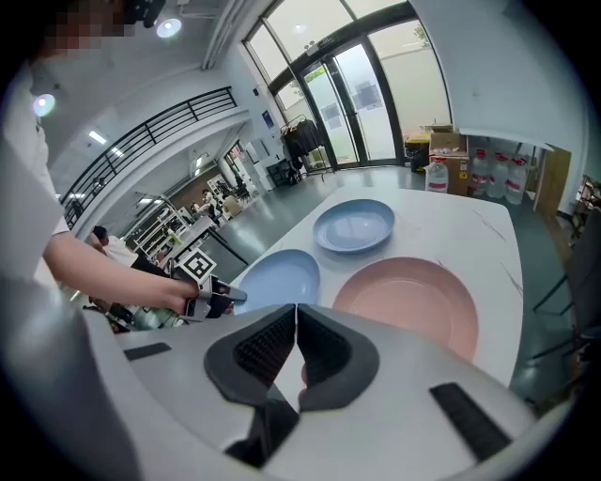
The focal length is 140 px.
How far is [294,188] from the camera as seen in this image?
3.66 m

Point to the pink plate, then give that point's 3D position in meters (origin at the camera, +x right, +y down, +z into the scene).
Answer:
(413,297), at (0.216, 0.114, 0.211)

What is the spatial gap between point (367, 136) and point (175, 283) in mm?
3384

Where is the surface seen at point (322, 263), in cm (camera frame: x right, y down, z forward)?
(6.5, 7.4, 38.2)

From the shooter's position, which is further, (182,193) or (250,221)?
(182,193)

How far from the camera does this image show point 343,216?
49.6cm

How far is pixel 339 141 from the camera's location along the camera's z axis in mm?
2785

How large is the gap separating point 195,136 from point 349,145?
379.7 cm

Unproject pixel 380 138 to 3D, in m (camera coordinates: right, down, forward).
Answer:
(1.575, -1.886, 2.174)

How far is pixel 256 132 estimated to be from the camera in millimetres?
3774

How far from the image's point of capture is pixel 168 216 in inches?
116.60

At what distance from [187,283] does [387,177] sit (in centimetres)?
285.2

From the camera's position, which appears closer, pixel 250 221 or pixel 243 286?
pixel 243 286

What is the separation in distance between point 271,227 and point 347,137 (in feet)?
8.20

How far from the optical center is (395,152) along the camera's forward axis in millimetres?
2132

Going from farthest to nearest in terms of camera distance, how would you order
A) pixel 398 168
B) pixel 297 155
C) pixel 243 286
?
1. pixel 297 155
2. pixel 398 168
3. pixel 243 286

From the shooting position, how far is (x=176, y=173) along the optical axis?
3.91m

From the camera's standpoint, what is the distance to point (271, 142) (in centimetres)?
369.5
